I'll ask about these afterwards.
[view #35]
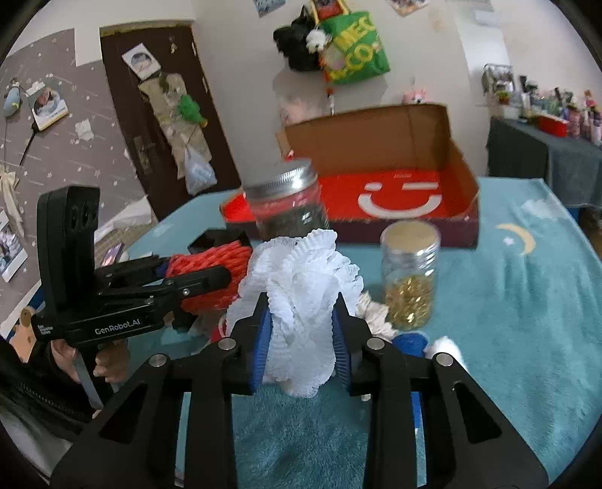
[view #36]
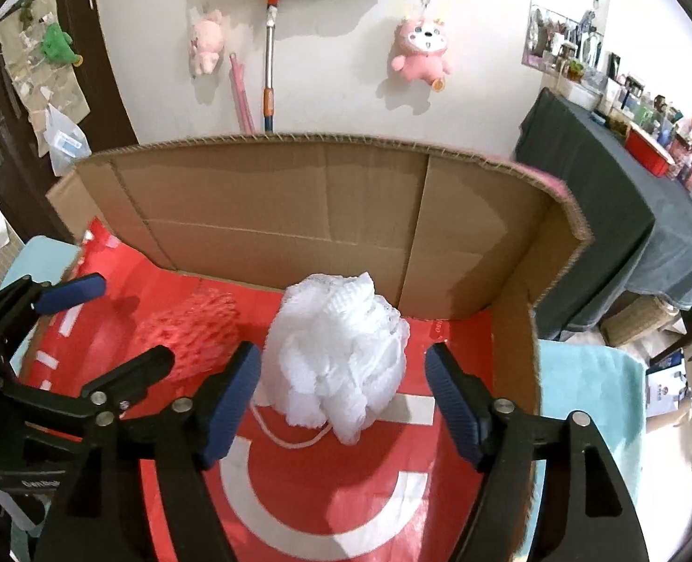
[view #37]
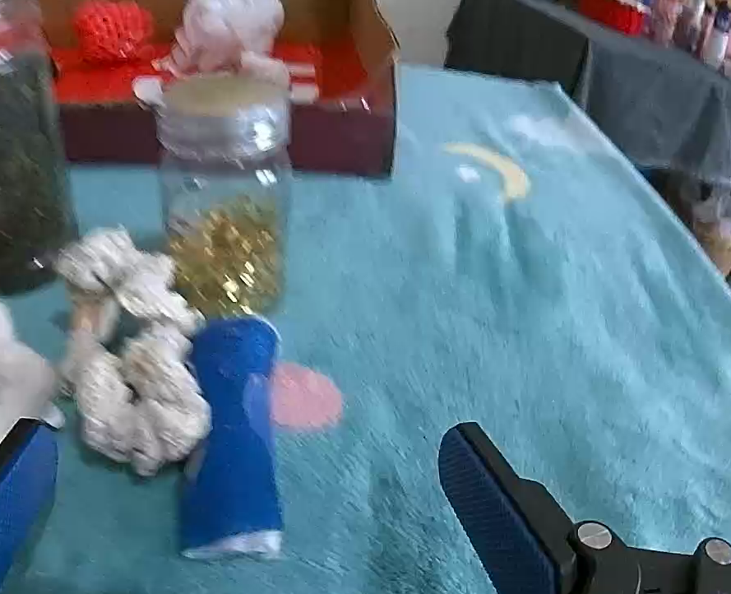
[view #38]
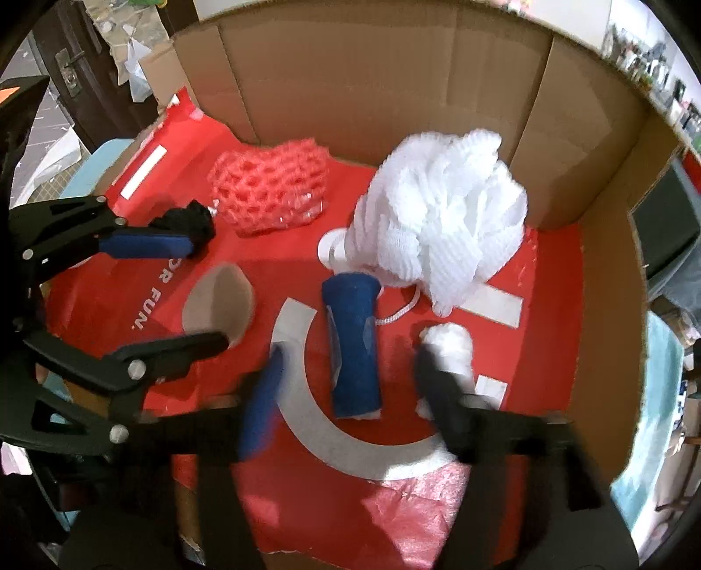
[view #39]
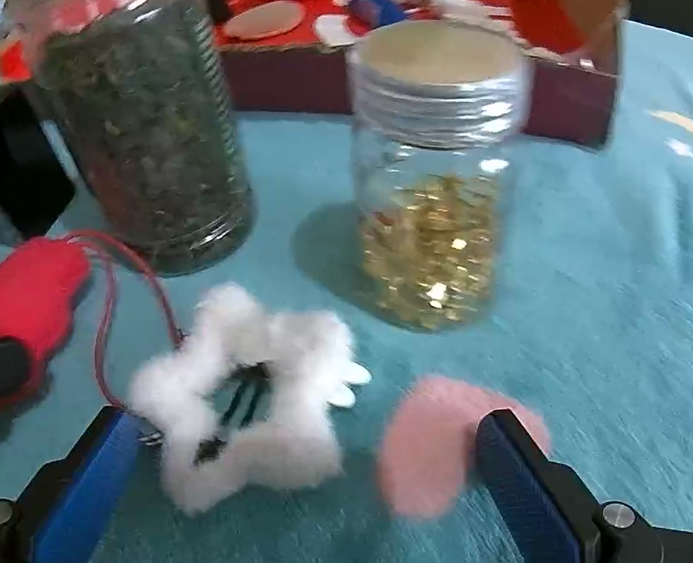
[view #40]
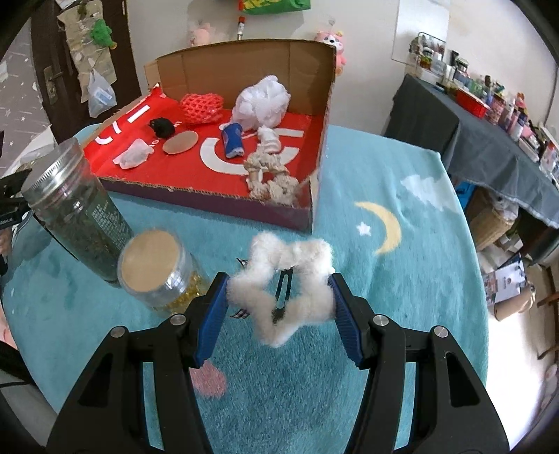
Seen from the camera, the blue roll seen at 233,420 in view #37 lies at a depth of 127 mm.
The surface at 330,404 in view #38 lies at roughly 130 mm from the camera.
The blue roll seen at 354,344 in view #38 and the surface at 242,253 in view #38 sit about 101 mm from each other.
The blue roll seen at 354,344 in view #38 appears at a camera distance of 126 mm.
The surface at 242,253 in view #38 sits 173 mm from the camera.
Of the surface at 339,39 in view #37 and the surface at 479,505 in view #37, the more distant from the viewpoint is the surface at 339,39 in view #37.
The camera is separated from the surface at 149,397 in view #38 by 131 mm.
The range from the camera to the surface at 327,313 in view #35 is 112 mm.
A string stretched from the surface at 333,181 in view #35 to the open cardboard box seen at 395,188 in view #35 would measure 146 mm.
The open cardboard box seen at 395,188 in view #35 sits 376 mm from the camera.
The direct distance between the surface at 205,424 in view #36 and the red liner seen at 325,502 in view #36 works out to 130 mm.
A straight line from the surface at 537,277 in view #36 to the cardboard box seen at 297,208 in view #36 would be 137 mm long.
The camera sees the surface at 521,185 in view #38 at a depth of 144 mm.
